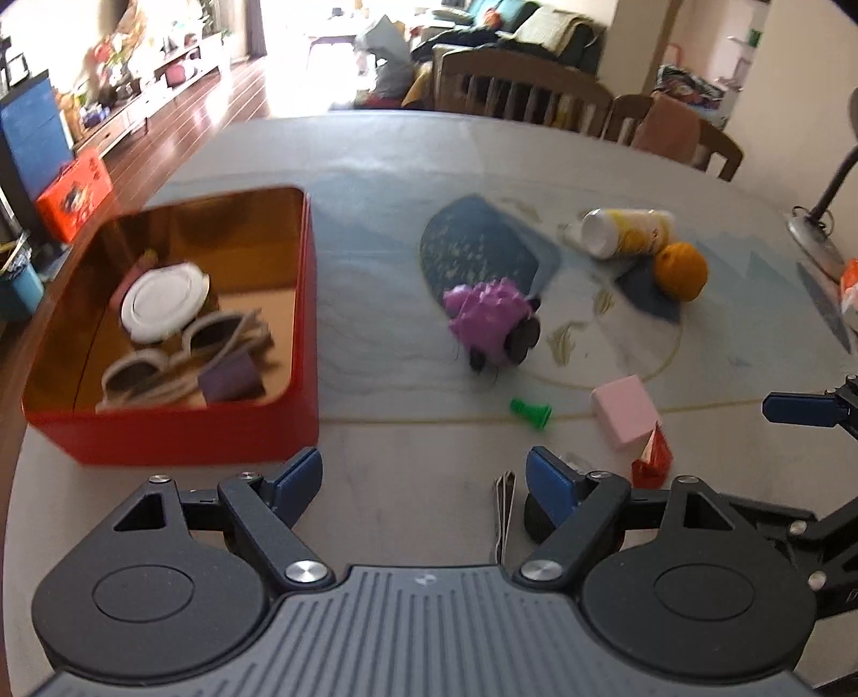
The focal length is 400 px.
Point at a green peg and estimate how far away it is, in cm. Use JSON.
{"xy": [531, 410], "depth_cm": 23.3}
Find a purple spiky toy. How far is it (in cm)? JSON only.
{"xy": [488, 322], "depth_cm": 22.9}
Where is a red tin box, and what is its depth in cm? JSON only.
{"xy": [177, 429], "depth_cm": 16.6}
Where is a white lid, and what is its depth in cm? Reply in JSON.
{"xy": [161, 301], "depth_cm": 22.8}
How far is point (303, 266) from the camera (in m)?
0.216
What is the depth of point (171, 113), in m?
2.310
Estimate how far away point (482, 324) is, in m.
0.230
